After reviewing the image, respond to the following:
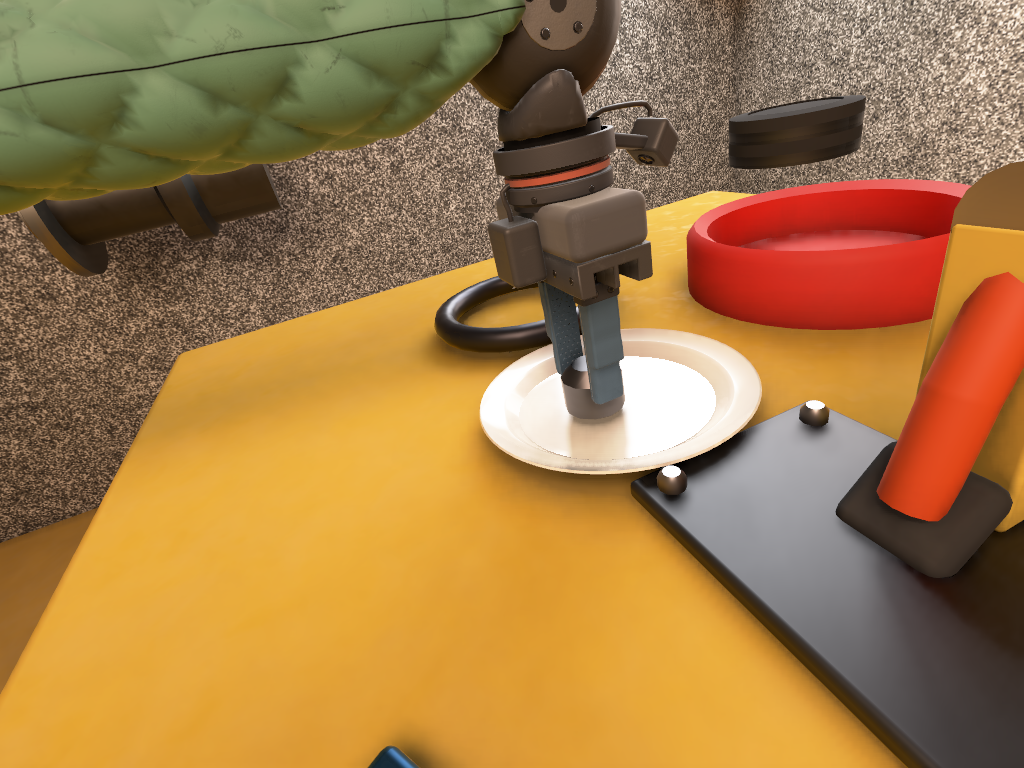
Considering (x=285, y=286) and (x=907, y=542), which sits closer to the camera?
(x=907, y=542)

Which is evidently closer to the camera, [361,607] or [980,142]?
[361,607]

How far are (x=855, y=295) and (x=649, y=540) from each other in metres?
0.28

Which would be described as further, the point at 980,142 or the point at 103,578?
the point at 980,142

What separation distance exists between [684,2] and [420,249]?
1.44 meters

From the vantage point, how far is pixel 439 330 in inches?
21.34

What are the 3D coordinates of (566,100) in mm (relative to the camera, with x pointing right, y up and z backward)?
(27, 139, -251)

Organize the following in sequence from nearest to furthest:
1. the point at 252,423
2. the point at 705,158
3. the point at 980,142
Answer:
the point at 252,423 < the point at 980,142 < the point at 705,158

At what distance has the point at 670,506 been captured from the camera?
10.72 inches

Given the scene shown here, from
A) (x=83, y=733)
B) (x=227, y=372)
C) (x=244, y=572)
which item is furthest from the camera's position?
(x=227, y=372)

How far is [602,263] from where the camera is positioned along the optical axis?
273 mm

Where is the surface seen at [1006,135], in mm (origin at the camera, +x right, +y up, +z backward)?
(1434, 721, -1484)

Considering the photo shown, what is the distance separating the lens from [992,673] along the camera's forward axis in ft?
0.58

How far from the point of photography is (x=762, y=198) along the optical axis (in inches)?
23.38

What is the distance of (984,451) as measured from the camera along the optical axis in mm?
214

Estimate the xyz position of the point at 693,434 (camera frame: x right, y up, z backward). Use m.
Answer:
(0.117, -0.032, -0.329)

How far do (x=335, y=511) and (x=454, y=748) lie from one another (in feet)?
0.60

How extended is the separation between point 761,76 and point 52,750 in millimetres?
2702

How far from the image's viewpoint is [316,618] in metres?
0.27

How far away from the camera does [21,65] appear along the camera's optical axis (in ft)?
0.65

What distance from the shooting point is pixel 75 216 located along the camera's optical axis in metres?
1.32

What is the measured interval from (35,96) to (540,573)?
0.985 feet

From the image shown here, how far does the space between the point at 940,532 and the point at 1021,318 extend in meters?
0.09
